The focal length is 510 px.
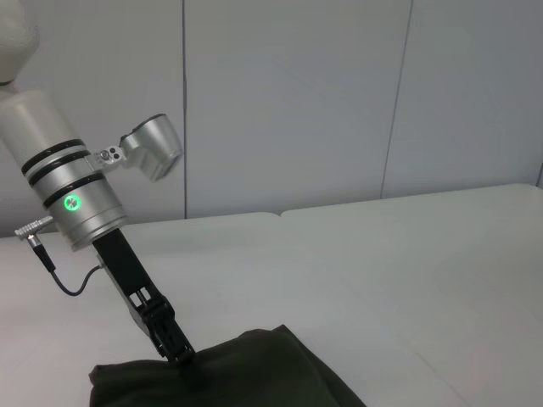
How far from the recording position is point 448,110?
0.953 m

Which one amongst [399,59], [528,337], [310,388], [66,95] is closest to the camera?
[310,388]

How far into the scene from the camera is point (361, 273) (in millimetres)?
703

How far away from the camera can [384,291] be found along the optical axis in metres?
0.664

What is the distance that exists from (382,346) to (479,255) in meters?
0.299

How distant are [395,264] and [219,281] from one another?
253 millimetres

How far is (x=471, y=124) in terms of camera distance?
3.229 feet

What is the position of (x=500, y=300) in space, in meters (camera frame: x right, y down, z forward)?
(0.285, 0.121, 0.661)

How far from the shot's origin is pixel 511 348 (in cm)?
57.1

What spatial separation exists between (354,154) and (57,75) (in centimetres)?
49.6

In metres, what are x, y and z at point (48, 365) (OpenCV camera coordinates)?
(-0.220, 0.155, 0.502)

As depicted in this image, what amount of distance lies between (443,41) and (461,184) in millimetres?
295

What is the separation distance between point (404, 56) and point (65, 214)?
665 mm

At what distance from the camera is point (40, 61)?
68.7cm

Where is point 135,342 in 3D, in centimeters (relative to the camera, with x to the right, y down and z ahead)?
(-14.8, 14.3, 54.3)

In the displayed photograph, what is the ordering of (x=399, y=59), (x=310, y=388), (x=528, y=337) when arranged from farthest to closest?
(x=399, y=59) > (x=528, y=337) > (x=310, y=388)

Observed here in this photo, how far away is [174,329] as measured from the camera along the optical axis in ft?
1.475

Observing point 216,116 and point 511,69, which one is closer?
point 216,116

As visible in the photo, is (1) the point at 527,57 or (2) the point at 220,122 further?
(1) the point at 527,57

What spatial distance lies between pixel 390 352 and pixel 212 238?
32.9cm

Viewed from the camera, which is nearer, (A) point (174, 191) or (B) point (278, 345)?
(B) point (278, 345)

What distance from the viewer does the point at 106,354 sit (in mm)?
523

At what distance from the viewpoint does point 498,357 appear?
555mm
